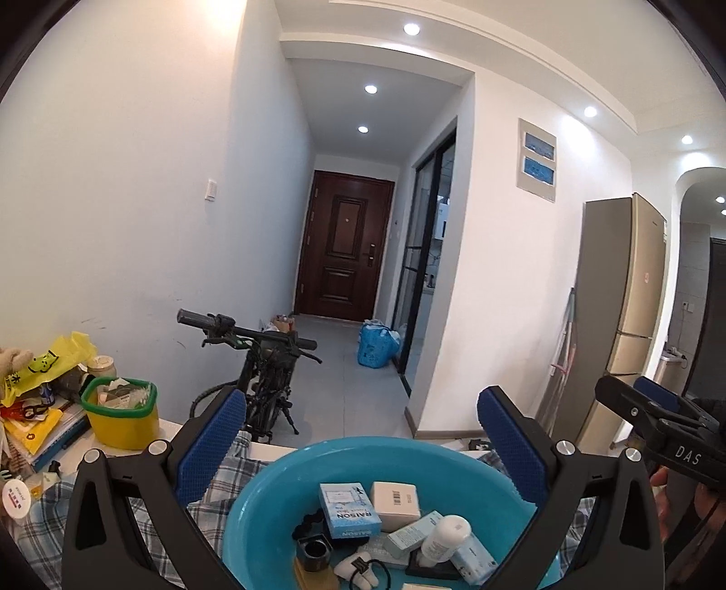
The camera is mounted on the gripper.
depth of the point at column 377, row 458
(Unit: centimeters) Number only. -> 34.4
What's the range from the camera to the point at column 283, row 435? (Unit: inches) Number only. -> 57.6
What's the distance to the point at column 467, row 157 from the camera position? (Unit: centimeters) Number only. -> 138.4
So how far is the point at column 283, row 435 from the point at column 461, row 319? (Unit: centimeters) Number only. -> 122.3
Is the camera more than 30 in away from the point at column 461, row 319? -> Yes.
